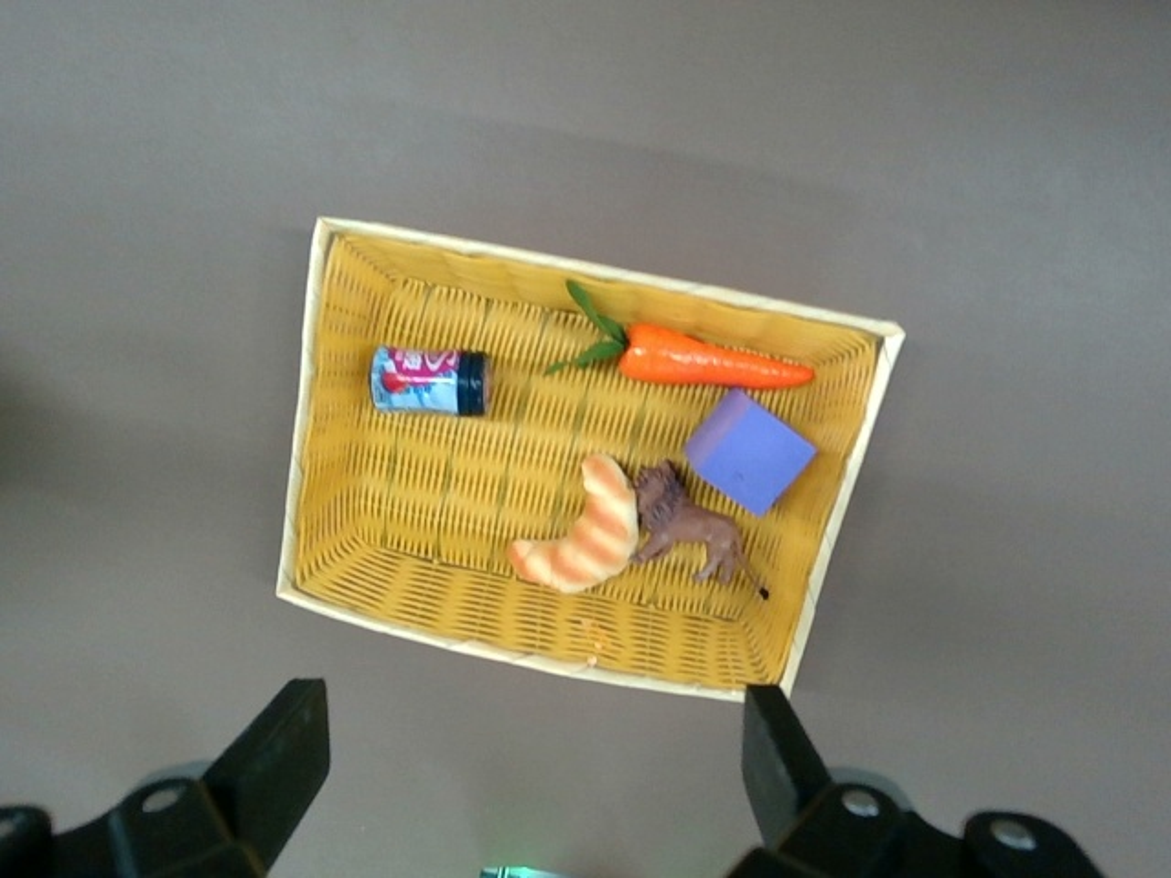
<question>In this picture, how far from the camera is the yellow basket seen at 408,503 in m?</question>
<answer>Approximately 0.563 metres.</answer>
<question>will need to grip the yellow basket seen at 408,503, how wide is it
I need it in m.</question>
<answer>Approximately 0.383 metres.</answer>
